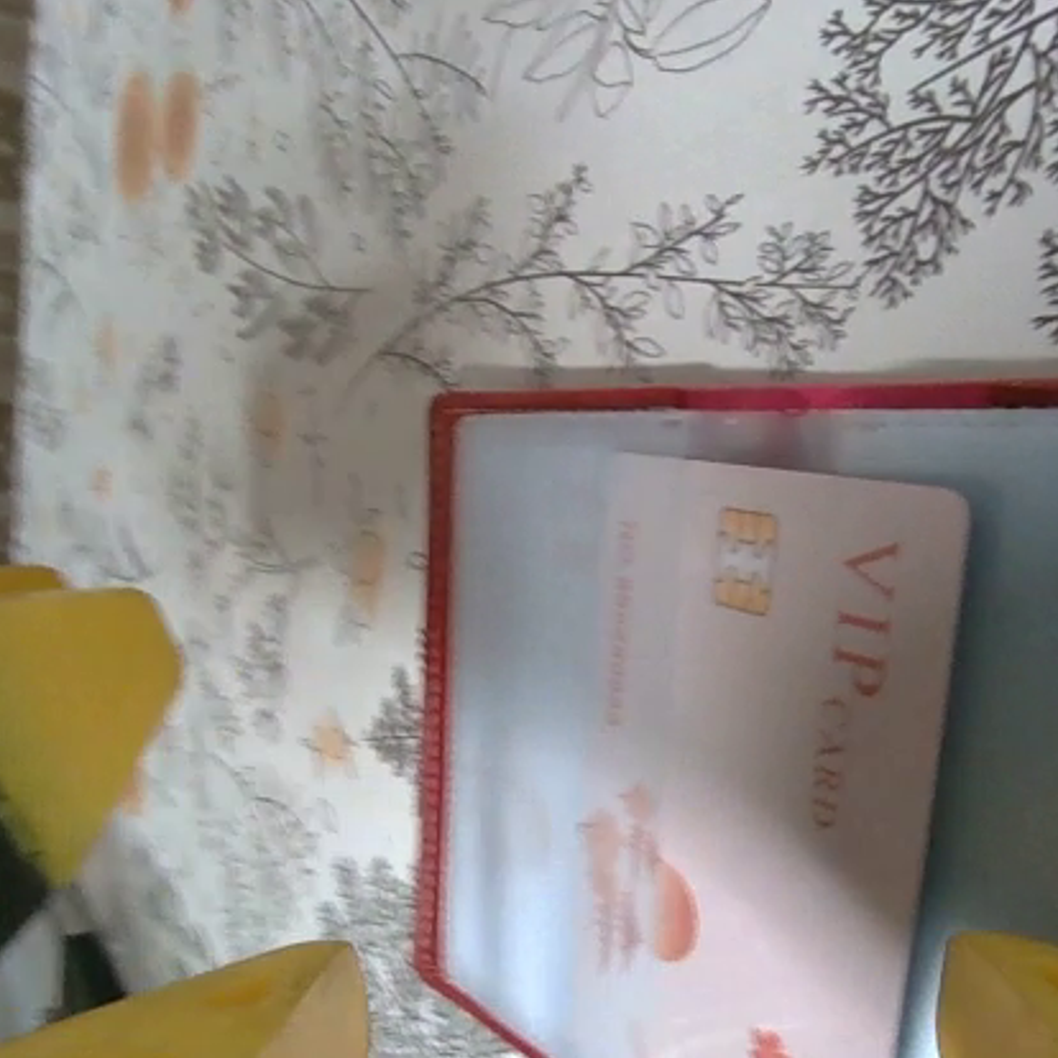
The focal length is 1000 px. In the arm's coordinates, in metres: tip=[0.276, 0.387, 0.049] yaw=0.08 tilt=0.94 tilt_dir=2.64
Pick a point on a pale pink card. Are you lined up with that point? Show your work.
Pale pink card: at (762, 783)
Where the gripper would land if lowered vertically: (852, 916)
Offset right in the image ≈ -0.012 m
Offset up in the image ≈ 0.014 m
Image right, in the arm's axes = (cos(yaw), sin(yaw)) = (cos(0.08), sin(0.08)) = (0.997, 0.080)
Image up, in the arm's axes = (-sin(yaw), cos(yaw)) = (-0.080, 0.997)
Move = offset right · image right + offset up · image up = -0.012 · (0.997, 0.080) + 0.014 · (-0.080, 0.997) = (-0.013, 0.013) m
Goal = tip + move = (0.276, 0.387) + (-0.013, 0.013) = (0.263, 0.400) m
Length of the move = √((-0.013)² + 0.013²) = 0.018 m
Lined up (within 0.02 m)? 0.018 < 0.02, so yes
